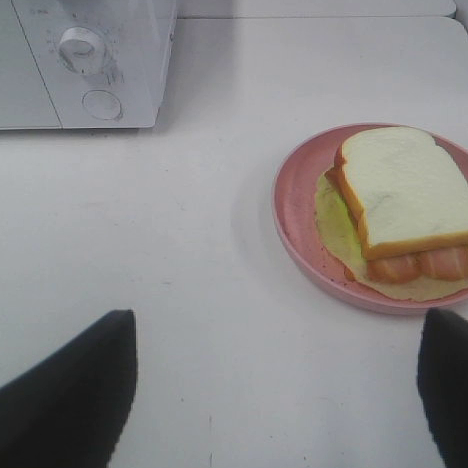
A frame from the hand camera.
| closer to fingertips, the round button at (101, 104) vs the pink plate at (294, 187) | pink plate |
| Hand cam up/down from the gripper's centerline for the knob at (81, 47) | up |
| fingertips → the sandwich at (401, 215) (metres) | 0.30 |
